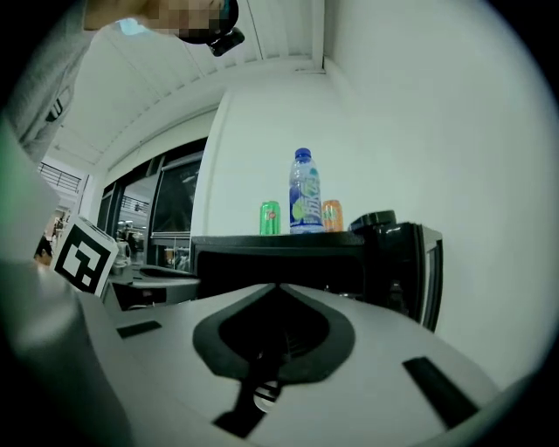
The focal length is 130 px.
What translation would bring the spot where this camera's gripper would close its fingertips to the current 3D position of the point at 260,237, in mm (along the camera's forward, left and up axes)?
(100, 22, 24)

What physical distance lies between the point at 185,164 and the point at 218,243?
1.42 metres

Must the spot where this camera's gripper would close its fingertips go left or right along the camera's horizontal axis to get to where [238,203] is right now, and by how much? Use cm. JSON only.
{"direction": "left", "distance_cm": 21.9}

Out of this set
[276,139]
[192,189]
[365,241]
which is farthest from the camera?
[192,189]

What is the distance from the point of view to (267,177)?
0.70 metres

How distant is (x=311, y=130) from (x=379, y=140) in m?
0.41

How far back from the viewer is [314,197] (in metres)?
0.26

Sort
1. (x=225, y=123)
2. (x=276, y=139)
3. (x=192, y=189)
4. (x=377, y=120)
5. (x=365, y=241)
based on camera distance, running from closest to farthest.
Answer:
(x=365, y=241) < (x=377, y=120) < (x=276, y=139) < (x=225, y=123) < (x=192, y=189)

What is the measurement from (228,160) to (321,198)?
2.040ft

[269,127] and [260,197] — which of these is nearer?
[260,197]

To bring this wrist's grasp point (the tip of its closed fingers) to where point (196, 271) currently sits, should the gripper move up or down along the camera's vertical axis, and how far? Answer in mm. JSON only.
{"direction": "down", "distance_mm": 64}

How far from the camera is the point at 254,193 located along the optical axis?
697 mm

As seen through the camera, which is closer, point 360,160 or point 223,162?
point 360,160

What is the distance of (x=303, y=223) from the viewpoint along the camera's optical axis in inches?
9.70

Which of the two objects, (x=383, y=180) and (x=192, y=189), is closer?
(x=383, y=180)

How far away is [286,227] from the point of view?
0.63 meters

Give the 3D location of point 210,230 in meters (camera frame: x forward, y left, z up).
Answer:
(0.699, 0.388, -0.065)

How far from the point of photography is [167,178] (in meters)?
1.19

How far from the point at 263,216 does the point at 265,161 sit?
0.48m

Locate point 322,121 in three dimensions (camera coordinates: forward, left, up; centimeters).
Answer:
(73.1, -28.6, 64.4)

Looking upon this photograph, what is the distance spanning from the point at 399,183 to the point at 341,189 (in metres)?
0.27

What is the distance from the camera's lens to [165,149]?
121.1 centimetres

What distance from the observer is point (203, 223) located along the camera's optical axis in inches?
27.37

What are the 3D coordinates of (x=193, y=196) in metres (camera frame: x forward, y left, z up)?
(1.081, 0.788, 0.208)

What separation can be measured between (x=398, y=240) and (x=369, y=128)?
78.4 cm

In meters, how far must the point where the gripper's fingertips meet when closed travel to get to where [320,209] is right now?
0.20

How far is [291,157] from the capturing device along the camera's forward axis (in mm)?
707
